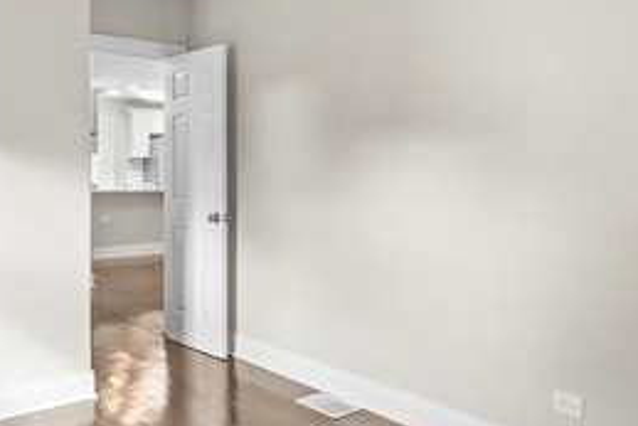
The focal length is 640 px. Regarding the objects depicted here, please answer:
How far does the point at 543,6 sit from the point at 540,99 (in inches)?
17.4

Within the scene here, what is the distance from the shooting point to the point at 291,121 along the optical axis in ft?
14.5

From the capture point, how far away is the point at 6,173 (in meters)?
3.91

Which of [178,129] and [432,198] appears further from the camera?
[178,129]

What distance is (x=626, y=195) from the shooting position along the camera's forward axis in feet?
8.54

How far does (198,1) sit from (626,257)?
13.3 feet

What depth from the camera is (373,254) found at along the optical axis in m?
3.87

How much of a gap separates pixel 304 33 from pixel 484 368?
7.96 feet

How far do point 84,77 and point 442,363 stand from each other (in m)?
2.78

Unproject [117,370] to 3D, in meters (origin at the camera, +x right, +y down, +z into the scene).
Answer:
(-1.40, 1.08, 4.79)

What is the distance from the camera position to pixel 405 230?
12.0 feet

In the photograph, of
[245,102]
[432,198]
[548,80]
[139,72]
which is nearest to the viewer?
[548,80]

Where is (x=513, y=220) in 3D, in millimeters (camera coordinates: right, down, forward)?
(960, 24, 3056)

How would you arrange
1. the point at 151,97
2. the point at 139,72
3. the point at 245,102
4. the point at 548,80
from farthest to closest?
the point at 151,97
the point at 139,72
the point at 245,102
the point at 548,80

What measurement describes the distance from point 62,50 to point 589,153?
3.17m

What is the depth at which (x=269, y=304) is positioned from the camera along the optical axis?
4712mm

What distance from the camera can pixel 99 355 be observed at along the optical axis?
5.16m

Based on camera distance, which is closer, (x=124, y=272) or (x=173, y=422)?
(x=173, y=422)

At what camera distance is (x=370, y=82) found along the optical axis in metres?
3.78

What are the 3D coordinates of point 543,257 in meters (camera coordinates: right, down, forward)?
(1.06, 0.20, 2.94)

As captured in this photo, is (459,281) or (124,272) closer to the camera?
(459,281)

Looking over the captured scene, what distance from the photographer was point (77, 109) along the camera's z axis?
4.07 meters

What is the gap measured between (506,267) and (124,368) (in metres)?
2.99
